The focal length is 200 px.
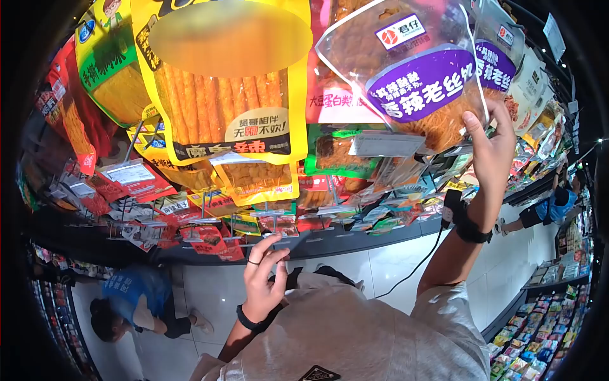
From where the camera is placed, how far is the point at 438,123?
0.643ft

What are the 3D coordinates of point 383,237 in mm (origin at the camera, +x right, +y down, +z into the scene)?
(509, 321, 1327)

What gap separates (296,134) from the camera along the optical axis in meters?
0.180

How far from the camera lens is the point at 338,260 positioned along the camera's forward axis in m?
1.527

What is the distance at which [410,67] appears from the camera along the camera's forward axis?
14.6 centimetres

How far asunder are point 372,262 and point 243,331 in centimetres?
142.1

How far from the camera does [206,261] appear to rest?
1.336 metres

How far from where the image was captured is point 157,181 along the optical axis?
375 millimetres

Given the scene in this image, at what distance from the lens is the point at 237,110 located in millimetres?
145

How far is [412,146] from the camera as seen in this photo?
8.99 inches

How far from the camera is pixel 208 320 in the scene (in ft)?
3.714

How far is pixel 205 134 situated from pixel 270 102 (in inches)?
2.71

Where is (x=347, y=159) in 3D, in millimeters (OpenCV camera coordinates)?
(74, -73, 417)

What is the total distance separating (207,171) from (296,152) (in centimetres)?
26.9

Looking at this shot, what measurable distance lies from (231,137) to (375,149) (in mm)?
167

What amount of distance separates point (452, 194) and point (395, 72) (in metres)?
0.228

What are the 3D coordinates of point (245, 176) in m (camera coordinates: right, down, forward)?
(-0.144, -0.036, 0.391)

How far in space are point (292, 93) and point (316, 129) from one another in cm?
17.5
